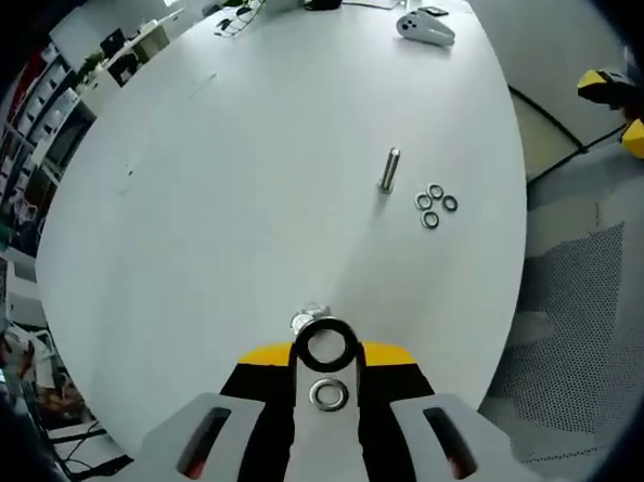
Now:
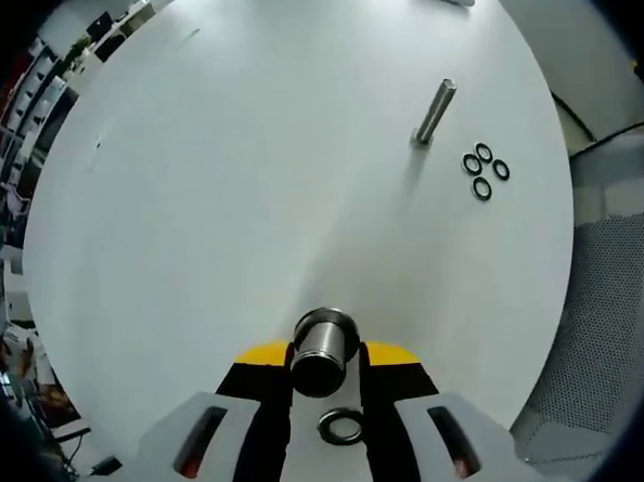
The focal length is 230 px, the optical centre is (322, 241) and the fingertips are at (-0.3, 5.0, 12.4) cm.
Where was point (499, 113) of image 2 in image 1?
[456, 155]
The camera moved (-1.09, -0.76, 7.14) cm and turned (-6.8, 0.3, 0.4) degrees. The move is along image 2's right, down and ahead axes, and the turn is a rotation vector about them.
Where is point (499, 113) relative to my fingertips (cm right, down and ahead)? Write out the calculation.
Same point in image 1: (456, 155)
Lens distortion: too large to triangulate
Estimated depth ≈ 15.0 cm
Right of the camera ≈ 17.5 cm
Down from the camera ≈ -12.8 cm
From the fingertips = (right, down, depth) − fingertips = (17.5, -12.8, 15.0) − (-0.3, 5.0, 12.4) = (17.8, -17.8, 2.6) cm
Between the fingers? no
